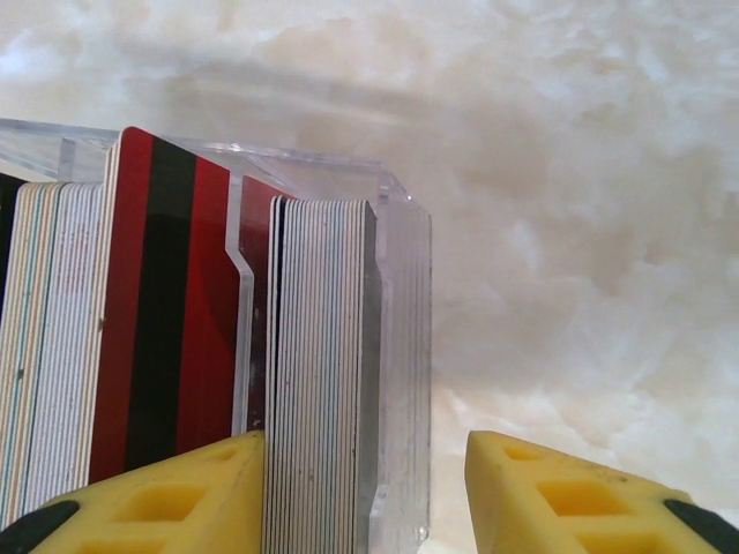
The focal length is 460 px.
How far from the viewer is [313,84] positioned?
15.6 cm

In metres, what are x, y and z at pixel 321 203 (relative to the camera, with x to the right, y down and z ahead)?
(-0.009, -0.015, 0.089)

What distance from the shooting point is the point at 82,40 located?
0.154 meters

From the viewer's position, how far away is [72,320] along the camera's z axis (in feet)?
0.267

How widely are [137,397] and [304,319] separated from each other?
34 millimetres

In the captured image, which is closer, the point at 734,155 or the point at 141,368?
the point at 141,368

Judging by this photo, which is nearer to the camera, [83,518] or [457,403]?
[83,518]

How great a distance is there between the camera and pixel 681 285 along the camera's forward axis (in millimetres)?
152

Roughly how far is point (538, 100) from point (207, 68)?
0.379 ft

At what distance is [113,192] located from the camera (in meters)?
0.082

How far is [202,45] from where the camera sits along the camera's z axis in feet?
0.511

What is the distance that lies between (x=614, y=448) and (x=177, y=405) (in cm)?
13.3

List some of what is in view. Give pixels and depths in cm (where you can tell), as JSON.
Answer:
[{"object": "credit cards", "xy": [162, 312], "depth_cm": 8.7}, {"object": "clear plastic box", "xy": [405, 346]}]

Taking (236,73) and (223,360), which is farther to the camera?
(236,73)

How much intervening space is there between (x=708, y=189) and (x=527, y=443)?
0.432 feet

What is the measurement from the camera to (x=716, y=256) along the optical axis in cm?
15.4

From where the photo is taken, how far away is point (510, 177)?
154 millimetres

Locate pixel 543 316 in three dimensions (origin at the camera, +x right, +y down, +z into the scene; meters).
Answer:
(0.057, 0.011, 0.149)
